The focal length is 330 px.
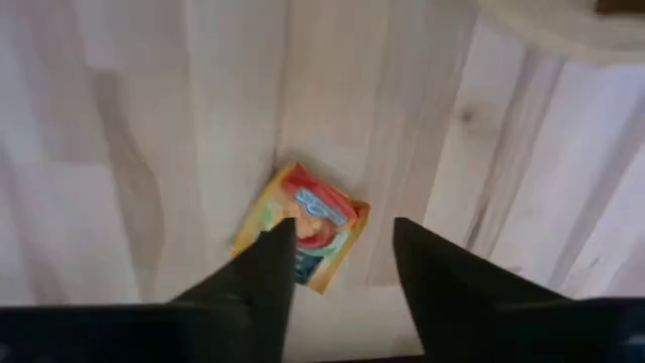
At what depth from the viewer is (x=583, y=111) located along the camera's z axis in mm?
187

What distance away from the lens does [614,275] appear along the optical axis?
26.1cm

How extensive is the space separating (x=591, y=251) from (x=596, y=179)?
0.07m

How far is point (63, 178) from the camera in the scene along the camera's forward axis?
0.556ft

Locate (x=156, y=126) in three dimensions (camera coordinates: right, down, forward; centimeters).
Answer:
(-8.2, -2.7, 16.2)

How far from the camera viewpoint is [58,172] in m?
0.17

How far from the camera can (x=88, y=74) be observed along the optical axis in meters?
0.15

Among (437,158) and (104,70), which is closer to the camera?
(104,70)

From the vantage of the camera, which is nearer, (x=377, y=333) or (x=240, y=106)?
(x=240, y=106)

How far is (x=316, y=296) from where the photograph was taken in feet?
0.77

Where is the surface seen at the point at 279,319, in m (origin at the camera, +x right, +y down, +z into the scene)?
(-0.010, 0.033, 0.078)

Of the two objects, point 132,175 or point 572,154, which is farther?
point 572,154

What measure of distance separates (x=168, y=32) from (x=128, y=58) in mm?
22

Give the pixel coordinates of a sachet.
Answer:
[303, 237]

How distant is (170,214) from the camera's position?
187mm

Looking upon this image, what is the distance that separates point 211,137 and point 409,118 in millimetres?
104

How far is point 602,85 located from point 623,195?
3.54 inches

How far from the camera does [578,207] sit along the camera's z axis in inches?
8.74
